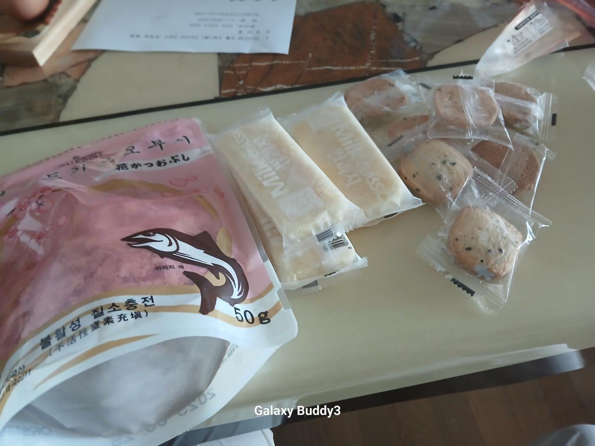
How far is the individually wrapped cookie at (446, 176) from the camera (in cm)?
32.0
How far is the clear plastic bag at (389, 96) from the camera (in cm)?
37.1
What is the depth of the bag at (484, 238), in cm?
29.4
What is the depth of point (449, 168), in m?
0.310
